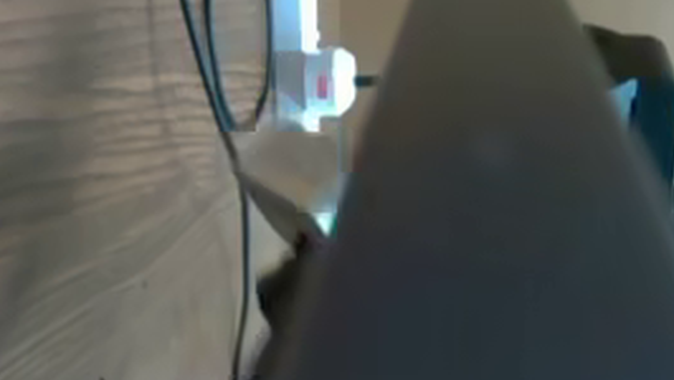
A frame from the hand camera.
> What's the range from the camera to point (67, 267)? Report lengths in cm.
32.5 cm.
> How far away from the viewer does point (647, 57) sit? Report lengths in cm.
28.2 cm.
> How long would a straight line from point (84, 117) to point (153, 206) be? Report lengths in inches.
3.1 in.
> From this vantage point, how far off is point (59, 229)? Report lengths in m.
0.318 m.
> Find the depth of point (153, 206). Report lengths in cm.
41.0 cm.
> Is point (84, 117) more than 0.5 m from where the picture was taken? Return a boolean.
False
